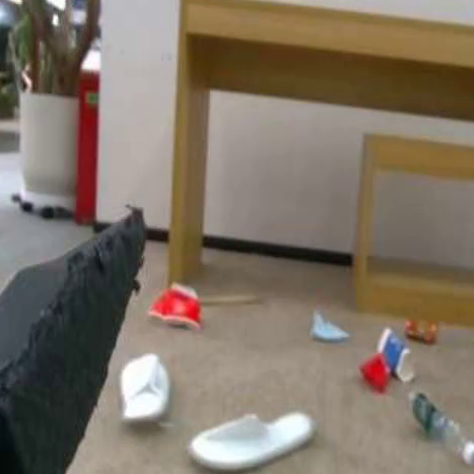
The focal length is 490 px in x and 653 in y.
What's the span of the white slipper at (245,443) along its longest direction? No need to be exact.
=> Maybe 24 cm.
